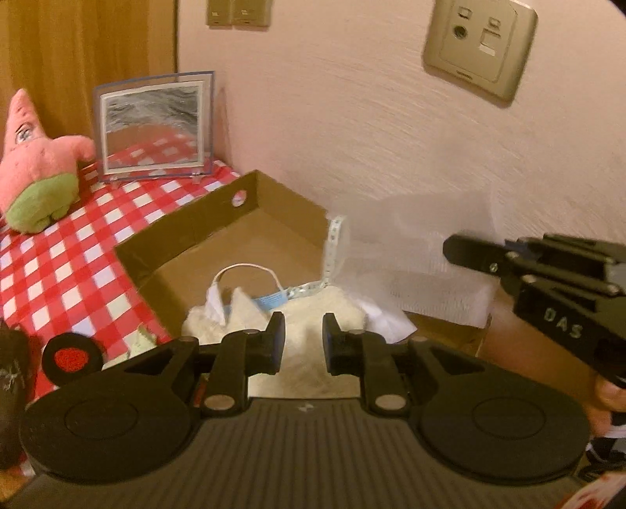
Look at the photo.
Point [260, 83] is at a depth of 36cm.
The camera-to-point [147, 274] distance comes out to 31cm.
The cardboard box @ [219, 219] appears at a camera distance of 37cm.
